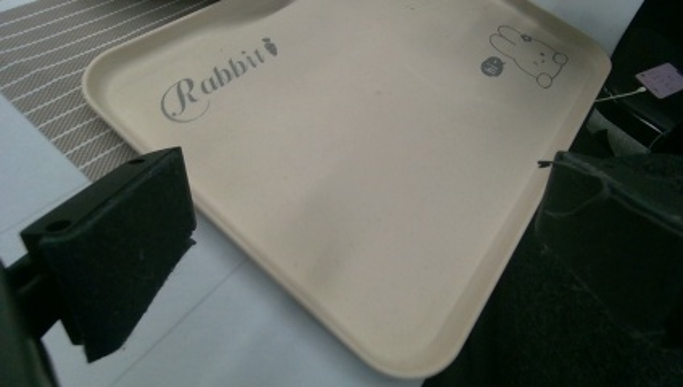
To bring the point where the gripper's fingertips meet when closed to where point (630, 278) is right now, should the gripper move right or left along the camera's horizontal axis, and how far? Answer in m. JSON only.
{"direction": "right", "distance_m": 0.047}

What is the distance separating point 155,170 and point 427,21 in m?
0.313

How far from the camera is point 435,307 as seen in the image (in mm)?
188

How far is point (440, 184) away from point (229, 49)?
178 millimetres

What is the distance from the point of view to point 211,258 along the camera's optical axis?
0.590 ft

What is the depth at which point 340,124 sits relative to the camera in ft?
0.784

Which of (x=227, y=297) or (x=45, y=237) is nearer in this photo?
(x=45, y=237)

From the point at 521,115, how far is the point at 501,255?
137 millimetres

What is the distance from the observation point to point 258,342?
16.5 centimetres

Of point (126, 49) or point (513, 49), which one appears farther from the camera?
point (513, 49)

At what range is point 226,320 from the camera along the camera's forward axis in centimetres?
16.7

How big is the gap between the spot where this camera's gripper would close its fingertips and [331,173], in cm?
11.1

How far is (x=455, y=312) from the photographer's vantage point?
18.8 centimetres

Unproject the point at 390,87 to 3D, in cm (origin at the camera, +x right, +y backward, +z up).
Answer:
(3.7, -26.7, 8.1)

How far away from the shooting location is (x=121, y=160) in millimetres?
197

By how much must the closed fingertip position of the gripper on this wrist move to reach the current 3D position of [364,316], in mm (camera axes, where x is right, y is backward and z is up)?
(7, -71, -67)

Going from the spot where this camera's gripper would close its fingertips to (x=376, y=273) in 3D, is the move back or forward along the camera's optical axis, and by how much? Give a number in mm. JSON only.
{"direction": "forward", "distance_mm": 84}

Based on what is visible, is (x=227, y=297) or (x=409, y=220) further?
(x=409, y=220)

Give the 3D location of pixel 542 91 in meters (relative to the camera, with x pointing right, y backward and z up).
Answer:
(0.175, -0.303, 0.090)

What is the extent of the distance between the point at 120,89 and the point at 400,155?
18.4 cm

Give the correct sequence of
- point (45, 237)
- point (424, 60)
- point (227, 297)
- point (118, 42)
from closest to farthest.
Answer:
point (45, 237) < point (227, 297) < point (118, 42) < point (424, 60)

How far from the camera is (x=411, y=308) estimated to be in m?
0.185

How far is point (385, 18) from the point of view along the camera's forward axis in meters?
0.309

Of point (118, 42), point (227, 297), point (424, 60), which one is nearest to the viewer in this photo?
point (227, 297)

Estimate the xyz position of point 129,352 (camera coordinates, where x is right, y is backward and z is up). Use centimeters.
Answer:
(-9.3, -15.2, -7.0)

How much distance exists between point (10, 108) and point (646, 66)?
109.7 cm

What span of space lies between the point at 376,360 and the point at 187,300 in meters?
0.095
